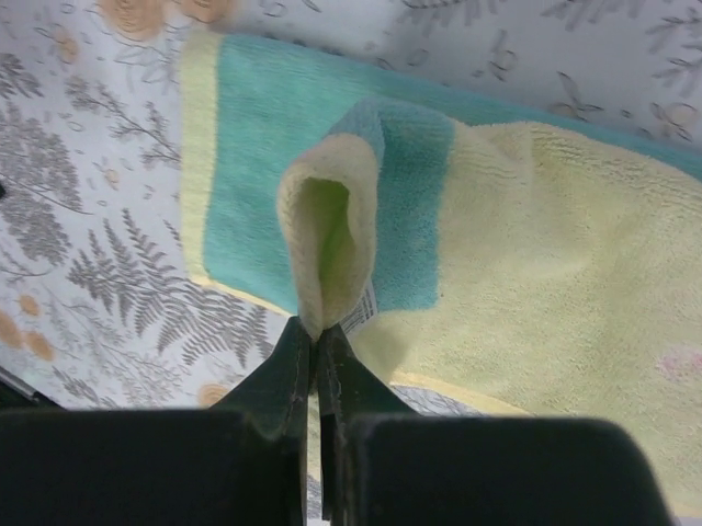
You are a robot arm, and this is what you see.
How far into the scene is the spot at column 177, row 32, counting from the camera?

20.3 cm

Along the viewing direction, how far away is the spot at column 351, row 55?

18.3 cm

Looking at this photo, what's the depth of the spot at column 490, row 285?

17.8 cm

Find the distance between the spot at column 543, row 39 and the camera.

16.0 cm

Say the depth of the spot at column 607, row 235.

16.0 cm

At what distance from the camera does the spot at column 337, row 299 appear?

12.9 cm

